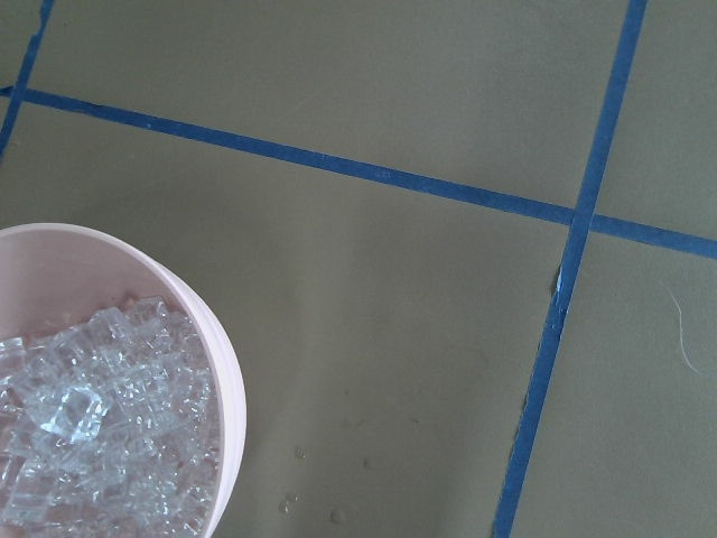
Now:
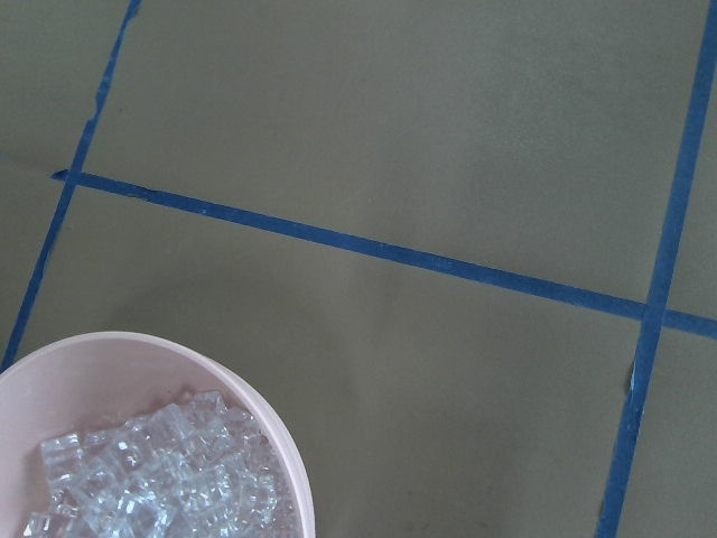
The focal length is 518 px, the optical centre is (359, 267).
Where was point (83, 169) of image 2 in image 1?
[28, 86]
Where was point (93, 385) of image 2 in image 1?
[34, 287]
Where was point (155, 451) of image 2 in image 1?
[95, 349]
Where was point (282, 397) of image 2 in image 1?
[225, 305]
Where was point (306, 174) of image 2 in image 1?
[250, 86]
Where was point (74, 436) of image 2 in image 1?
[19, 340]
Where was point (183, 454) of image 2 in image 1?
[122, 352]
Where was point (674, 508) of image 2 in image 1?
[593, 401]
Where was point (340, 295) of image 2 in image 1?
[281, 206]
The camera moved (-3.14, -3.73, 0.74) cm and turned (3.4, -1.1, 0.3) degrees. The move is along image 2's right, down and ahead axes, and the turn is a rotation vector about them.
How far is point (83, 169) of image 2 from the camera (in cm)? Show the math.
Match in image 1: (28, 86)
Lens distortion: small
With the camera's turn undone = (28, 86) rotated by (-3.4, 1.1, -0.3) degrees = (47, 123)
Disparity in y = 123 - 169 = -46 px
Pixels from centre = 123 - 267 = -144 px
Depth = (focal length × move down - pixels from centre × move ahead) / disparity = (518 × (-3.73) - (-144) × 0.74) / (-46) = (-1932.14 - (-106.56)) / (-46) = -1825.58 / (-46) = 39.7 cm
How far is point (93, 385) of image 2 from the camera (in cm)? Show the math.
Match in image 1: (34, 287)
Lens distortion: small
With the camera's turn undone = (34, 287) rotated by (-3.4, 1.1, -0.3) degrees = (47, 319)
Disparity in y = 319 - 385 = -66 px
Pixels from centre = 319 - 267 = 52 px
Depth = (focal length × move down - pixels from centre × move ahead) / disparity = (518 × (-3.73) - 52 × 0.74) / (-66) = (-1932.14 - 38.48) / (-66) = -1970.62 / (-66) = 29.9 cm
